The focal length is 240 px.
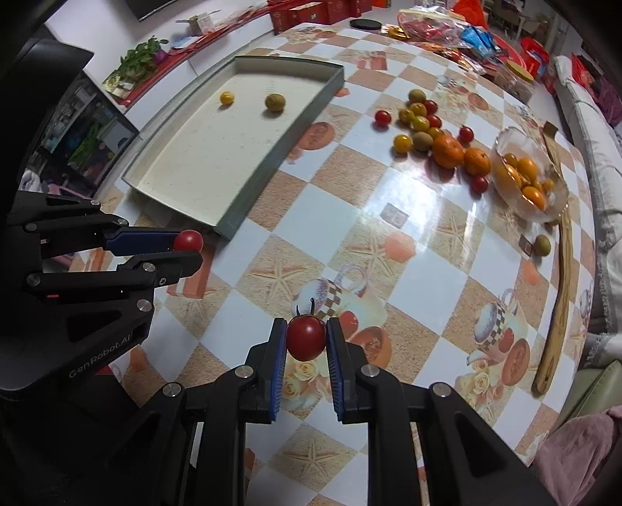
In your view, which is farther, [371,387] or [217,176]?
[217,176]

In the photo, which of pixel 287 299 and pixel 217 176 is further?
pixel 217 176

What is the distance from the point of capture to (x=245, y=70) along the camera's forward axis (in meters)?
0.322

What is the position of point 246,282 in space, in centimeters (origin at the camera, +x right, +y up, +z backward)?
(-5.7, -1.6, -22.9)

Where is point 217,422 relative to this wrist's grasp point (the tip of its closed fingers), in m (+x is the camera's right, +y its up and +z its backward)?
(-0.027, -0.009, 0.074)

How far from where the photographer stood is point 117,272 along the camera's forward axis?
84mm

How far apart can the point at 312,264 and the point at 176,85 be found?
174.6 centimetres

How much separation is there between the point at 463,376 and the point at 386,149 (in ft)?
0.857

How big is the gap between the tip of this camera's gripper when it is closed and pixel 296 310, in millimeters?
88

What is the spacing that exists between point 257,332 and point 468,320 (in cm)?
20.5

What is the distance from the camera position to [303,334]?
0.373 feet

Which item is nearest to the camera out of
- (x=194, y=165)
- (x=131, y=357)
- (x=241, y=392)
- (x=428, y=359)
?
(x=241, y=392)

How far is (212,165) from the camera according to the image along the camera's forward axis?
26.9cm

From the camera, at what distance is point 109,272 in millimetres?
80

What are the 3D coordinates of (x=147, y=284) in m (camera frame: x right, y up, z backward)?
(-0.075, -0.009, -0.095)

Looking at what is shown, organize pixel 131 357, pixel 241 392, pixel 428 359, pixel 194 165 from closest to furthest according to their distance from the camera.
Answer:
pixel 241 392, pixel 428 359, pixel 131 357, pixel 194 165

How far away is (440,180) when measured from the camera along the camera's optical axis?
0.229m

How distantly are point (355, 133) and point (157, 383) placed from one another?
37.8 cm

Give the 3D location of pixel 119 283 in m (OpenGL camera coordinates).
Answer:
(-0.081, -0.008, -0.081)

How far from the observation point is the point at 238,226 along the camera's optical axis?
0.801 feet

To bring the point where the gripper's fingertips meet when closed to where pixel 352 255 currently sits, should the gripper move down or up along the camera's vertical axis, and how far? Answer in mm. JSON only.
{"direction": "up", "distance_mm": 46}

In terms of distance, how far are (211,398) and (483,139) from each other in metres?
0.402

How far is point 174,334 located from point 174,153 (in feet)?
0.837

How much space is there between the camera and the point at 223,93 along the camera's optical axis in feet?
0.914

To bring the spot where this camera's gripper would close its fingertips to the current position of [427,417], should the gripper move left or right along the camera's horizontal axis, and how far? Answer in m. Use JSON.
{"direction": "right", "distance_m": 0.040}

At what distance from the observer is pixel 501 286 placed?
0.190 metres

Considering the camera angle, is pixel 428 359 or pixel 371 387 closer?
pixel 371 387
